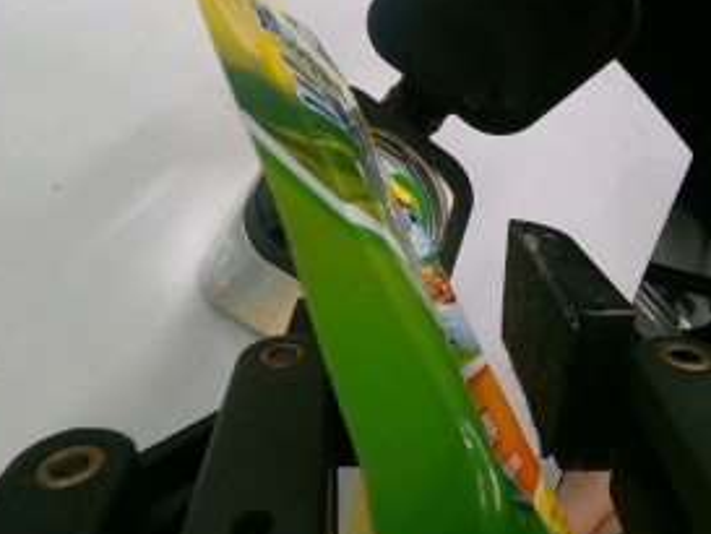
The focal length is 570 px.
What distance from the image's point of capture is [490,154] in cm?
34.6

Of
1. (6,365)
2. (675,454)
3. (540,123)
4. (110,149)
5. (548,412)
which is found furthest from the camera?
(540,123)

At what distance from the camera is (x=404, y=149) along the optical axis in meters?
0.21

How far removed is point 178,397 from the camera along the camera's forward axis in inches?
8.88

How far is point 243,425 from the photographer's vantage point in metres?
0.07

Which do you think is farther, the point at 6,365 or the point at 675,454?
the point at 6,365

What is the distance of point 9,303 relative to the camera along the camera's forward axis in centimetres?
21.0

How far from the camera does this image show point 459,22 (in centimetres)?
18.5

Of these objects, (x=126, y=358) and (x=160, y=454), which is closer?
(x=160, y=454)

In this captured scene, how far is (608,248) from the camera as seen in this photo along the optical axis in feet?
1.21

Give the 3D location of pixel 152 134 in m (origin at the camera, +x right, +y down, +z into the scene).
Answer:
(-0.089, -0.059, 0.254)

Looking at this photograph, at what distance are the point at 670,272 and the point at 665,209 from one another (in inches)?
39.39

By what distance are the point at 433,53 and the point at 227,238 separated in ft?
0.39

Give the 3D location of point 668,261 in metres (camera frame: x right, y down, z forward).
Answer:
(0.784, -0.013, 1.364)

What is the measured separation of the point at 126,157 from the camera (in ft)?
0.81

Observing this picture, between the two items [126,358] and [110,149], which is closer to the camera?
[126,358]

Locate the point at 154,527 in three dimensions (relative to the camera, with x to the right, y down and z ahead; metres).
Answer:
(-0.022, 0.029, 0.065)

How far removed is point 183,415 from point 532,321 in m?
0.17

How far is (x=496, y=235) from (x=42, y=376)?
23.6cm

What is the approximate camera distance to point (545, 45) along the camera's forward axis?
0.18 m

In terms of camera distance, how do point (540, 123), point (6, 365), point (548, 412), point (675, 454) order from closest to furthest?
point (675, 454), point (548, 412), point (6, 365), point (540, 123)

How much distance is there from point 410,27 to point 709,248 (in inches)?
61.41
